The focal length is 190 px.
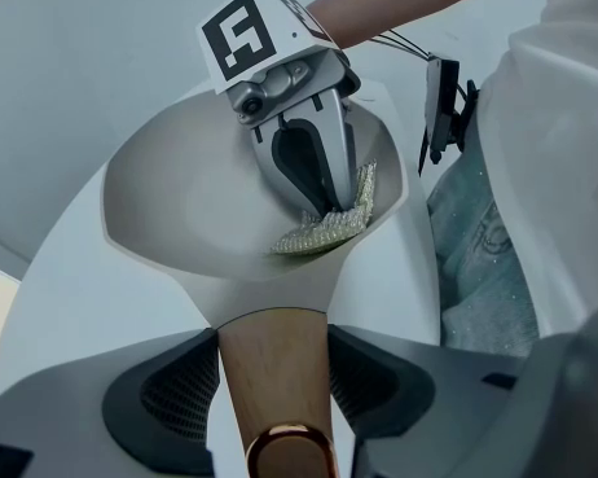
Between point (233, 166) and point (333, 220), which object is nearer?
point (333, 220)

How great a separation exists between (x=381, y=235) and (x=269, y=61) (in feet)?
0.697

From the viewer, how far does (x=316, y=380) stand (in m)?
0.079

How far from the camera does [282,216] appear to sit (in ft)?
0.772

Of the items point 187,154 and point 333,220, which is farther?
point 187,154

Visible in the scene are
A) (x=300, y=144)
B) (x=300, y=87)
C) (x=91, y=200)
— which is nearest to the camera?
(x=300, y=87)

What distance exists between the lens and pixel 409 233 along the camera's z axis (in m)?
0.239

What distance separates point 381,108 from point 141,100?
44.49 inches

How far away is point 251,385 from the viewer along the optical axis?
0.074 meters

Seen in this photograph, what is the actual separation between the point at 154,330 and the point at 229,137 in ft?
0.956

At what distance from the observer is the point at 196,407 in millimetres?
65

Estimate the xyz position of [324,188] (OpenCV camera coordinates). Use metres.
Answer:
(0.024, -0.047, 0.180)

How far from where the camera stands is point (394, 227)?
242mm

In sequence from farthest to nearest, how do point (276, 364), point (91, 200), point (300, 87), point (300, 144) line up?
point (91, 200), point (300, 144), point (300, 87), point (276, 364)

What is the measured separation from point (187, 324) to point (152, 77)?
1.101 metres

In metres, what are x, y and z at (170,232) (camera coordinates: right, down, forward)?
(-0.153, -0.007, 0.202)

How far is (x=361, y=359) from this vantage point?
6.4 centimetres

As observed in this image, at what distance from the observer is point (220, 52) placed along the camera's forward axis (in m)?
0.117

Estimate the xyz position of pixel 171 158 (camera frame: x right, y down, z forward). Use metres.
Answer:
(-0.185, -0.119, 0.236)

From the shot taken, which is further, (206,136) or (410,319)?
(206,136)

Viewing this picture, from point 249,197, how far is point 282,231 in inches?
2.74

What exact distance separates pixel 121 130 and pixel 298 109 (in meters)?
1.451

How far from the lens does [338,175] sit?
0.152 m
